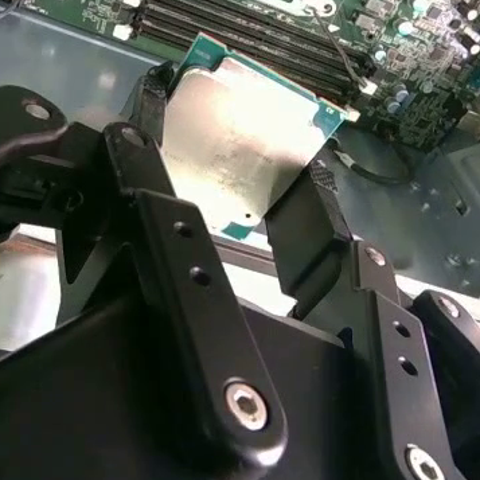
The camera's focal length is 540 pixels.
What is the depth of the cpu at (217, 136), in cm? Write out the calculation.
Real size ~ 4.3 cm
Edges: (166, 108), (295, 180)
Apparent size = sqrt((295 - 166)**2 + (180 - 108)**2) = 148 px
Distance = focal length * real size / apparent size = 540 * 4.3 / 148 = 15.7 cm
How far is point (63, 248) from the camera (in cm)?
11.4
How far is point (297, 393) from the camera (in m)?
0.080
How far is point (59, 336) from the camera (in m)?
0.071
